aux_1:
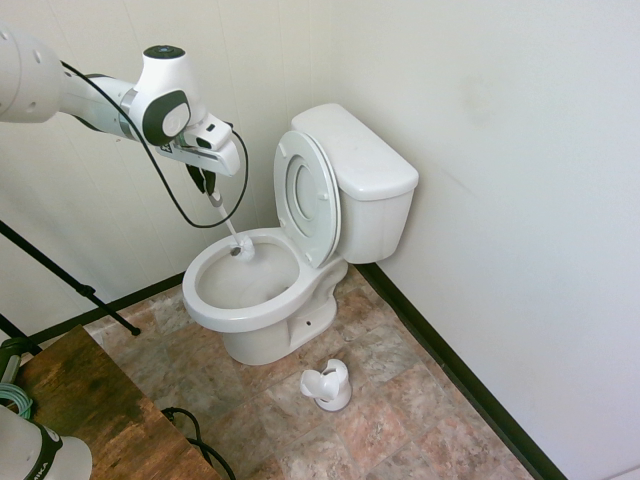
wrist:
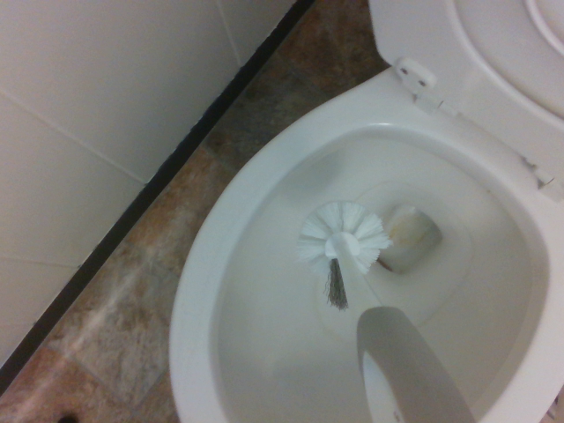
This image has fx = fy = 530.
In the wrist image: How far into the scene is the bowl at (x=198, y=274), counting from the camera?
50.9 cm.

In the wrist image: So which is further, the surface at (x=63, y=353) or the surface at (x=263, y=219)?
The surface at (x=63, y=353).

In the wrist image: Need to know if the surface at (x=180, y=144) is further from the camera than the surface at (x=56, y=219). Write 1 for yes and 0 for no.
1

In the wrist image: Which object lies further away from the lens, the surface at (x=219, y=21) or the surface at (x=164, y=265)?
The surface at (x=164, y=265).

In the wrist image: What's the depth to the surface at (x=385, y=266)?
75.0 cm.

